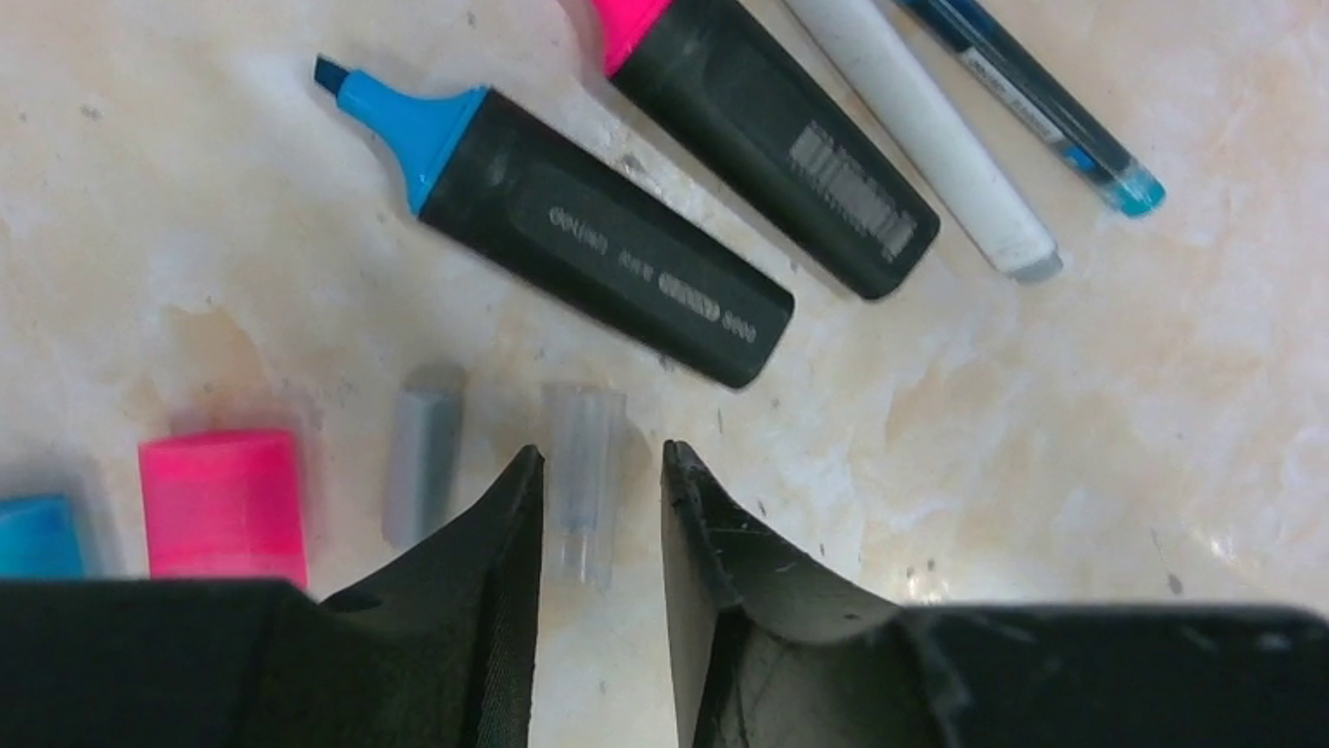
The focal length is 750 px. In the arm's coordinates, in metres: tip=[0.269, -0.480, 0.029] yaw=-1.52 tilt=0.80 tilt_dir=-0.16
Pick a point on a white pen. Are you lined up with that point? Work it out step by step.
White pen: at (883, 85)
Where the gripper would land if lowered straight down: (597, 451)
Offset right in the image ~ 0.057 m
Offset up in the image ~ 0.076 m
Image right, in the arm's axes = (cos(yaw), sin(yaw)) = (cos(-1.52), sin(-1.52)) = (0.051, -0.999)
Image up, in the arm's axes = (-sin(yaw), cos(yaw)) = (0.999, 0.051)
Move = offset right * image right + offset up * image up = 0.057 * (0.051, -0.999) + 0.076 * (0.999, 0.051) = (0.079, -0.053) m
Goal = tip + move = (0.269, -0.480) + (0.079, -0.053) = (0.348, -0.533) m
Distance to move = sqrt(0.079**2 + (-0.053)**2) = 0.095 m
Lined up (within 0.02 m)? 0.095 >= 0.02, so no
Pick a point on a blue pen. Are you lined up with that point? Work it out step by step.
Blue pen: at (980, 30)
Where the gripper would land if lowered straight down: (597, 451)
Offset right in the image ~ 0.079 m
Offset up in the image ~ 0.088 m
Image right, in the arm's axes = (cos(yaw), sin(yaw)) = (cos(-1.52), sin(-1.52)) = (0.051, -0.999)
Image up, in the arm's axes = (-sin(yaw), cos(yaw)) = (0.999, 0.051)
Move = offset right * image right + offset up * image up = 0.079 * (0.051, -0.999) + 0.088 * (0.999, 0.051) = (0.092, -0.074) m
Goal = tip + move = (0.269, -0.480) + (0.092, -0.074) = (0.361, -0.554) m
Distance to move = sqrt(0.092**2 + (-0.074)**2) = 0.118 m
Lined up (within 0.02 m)? 0.118 >= 0.02, so no
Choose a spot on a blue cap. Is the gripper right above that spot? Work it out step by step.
Blue cap: at (6, 537)
Where the gripper would land if lowered straight down: (597, 451)
Offset right in the image ~ -0.105 m
Offset up in the image ~ -0.008 m
Image right, in the arm's axes = (cos(yaw), sin(yaw)) = (cos(-1.52), sin(-1.52)) = (0.051, -0.999)
Image up, in the arm's axes = (-sin(yaw), cos(yaw)) = (0.999, 0.051)
Move = offset right * image right + offset up * image up = -0.105 * (0.051, -0.999) + (-0.008) * (0.999, 0.051) = (-0.013, 0.104) m
Goal = tip + move = (0.269, -0.480) + (-0.013, 0.104) = (0.256, -0.376) m
Distance to move = sqrt((-0.013)**2 + 0.104**2) = 0.105 m
Lined up (within 0.02 m)? 0.105 >= 0.02, so no
